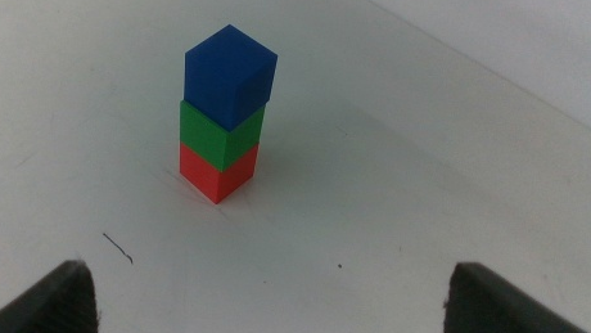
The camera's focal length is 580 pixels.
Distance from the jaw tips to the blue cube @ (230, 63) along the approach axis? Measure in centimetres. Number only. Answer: 31.0
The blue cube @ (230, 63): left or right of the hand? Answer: left
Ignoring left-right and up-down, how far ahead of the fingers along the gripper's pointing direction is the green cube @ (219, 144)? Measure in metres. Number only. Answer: 0.336
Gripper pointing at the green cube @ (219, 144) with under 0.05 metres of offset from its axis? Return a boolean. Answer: False
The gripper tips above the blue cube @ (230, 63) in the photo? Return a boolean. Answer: False
